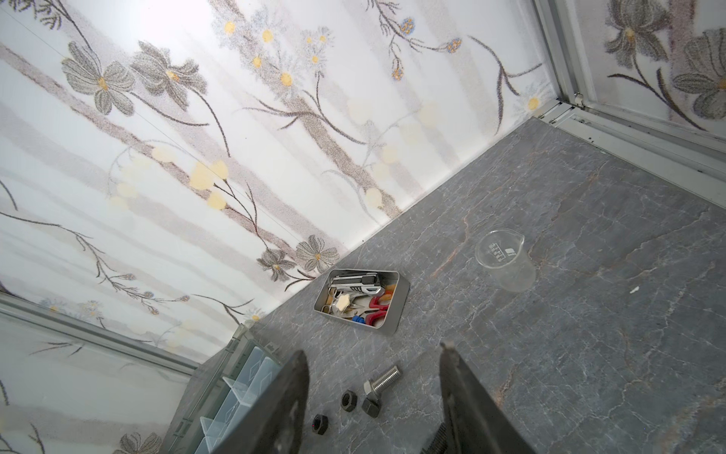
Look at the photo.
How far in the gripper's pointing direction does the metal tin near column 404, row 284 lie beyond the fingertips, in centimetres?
Around 25.3 cm
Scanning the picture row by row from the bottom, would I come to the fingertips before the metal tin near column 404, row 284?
Yes
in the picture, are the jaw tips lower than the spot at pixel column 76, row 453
No
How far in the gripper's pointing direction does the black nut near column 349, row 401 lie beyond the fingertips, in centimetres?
Around 15.1 cm
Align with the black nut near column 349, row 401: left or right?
Left
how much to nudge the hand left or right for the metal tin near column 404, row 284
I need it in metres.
0.054 m right
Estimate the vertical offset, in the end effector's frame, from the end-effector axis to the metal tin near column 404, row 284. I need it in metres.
0.180 m down
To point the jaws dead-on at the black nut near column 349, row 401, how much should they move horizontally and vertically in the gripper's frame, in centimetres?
3.0 cm left and 28.8 cm down
